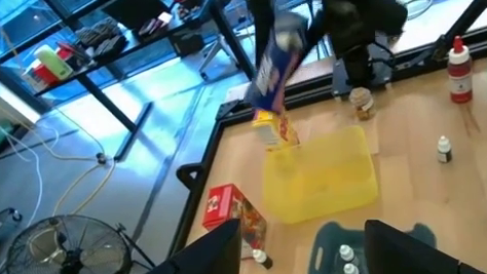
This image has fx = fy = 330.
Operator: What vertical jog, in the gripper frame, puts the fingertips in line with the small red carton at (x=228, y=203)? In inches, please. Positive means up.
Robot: -6.1
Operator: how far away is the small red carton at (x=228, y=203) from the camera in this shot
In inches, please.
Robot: 19.7
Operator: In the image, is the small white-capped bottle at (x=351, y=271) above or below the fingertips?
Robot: below
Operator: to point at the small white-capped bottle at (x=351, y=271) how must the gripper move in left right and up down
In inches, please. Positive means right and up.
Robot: 3.7, -8.2
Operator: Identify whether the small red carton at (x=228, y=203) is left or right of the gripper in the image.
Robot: left
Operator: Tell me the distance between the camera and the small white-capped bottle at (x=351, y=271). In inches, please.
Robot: 17.0
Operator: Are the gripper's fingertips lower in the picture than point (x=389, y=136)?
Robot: yes
